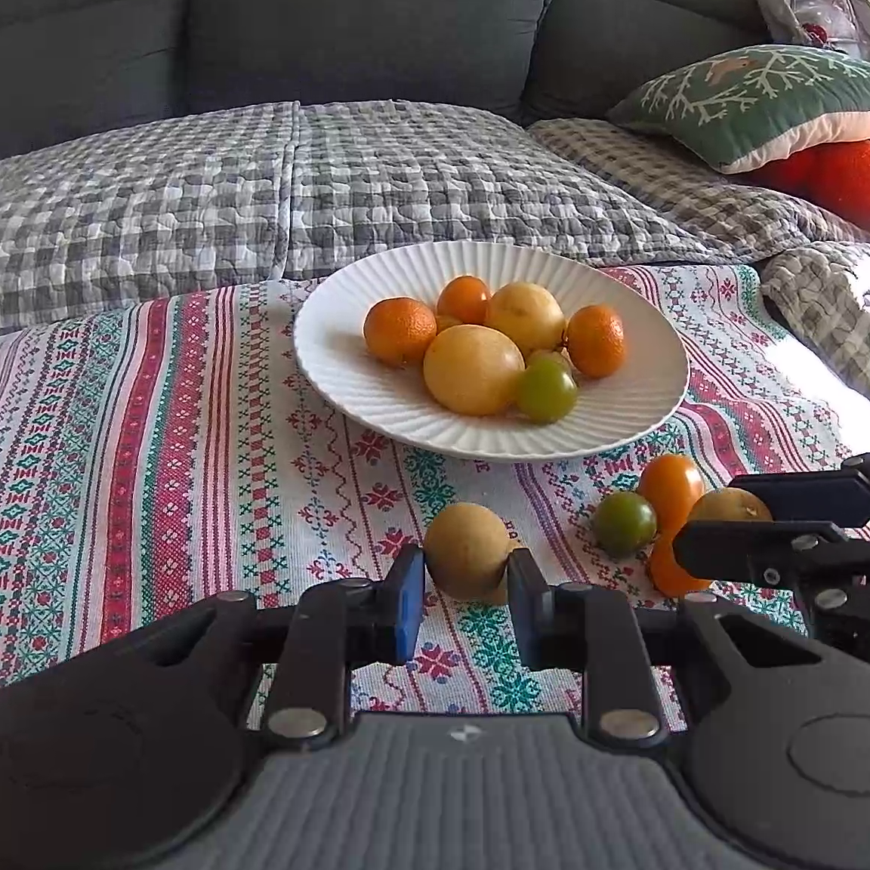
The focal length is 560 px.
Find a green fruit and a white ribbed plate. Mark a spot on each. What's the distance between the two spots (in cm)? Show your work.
Green fruit: pixel (625, 521), depth ≈ 22.9 cm
White ribbed plate: pixel (625, 405), depth ≈ 27.2 cm
Difference across the image ≈ 5.2 cm
Depth difference = 27.2 - 22.9 = 4.3 cm
Total distance = √(difference across the image² + depth difference²) = √(5.2² + 4.3²) = 6.7 cm
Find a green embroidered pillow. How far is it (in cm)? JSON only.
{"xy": [743, 109], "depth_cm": 49.1}
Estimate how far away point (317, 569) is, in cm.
21.1
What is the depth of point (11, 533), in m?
0.201
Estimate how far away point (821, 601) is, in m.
0.101
